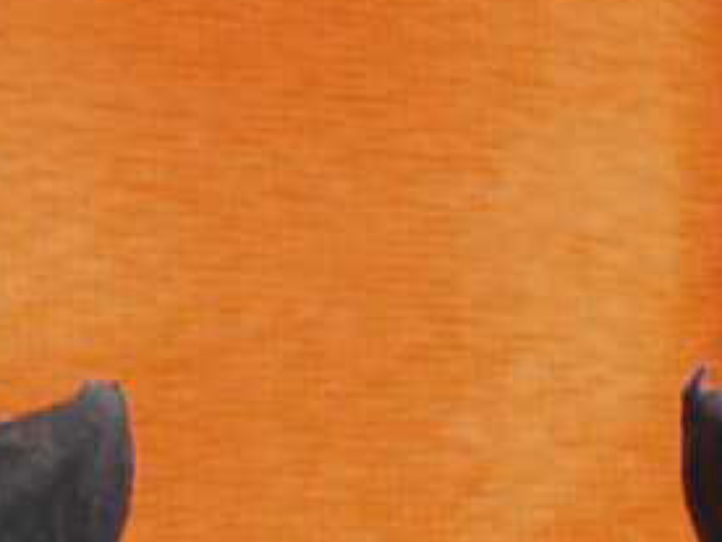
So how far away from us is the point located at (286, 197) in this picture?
around 23.6 cm

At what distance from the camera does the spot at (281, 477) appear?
around 22.7 cm

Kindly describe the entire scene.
An orange surface with faint horizontal streaks and lighter and darker patches fills nearly the whole view. Two dark grey or black gripper fingers extend into the lower left and lower right, with an open gap between them. No distinct separate object is visible between the fingers.

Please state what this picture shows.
The picture shows an orange surface with fine horizontal streaks, with a dark gripper finger at each of the lower corners.

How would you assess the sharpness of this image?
The image is somewhat blurry and lacks fine detail.

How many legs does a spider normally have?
A spider normally has eight legs.

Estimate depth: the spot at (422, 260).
around 24.0 cm

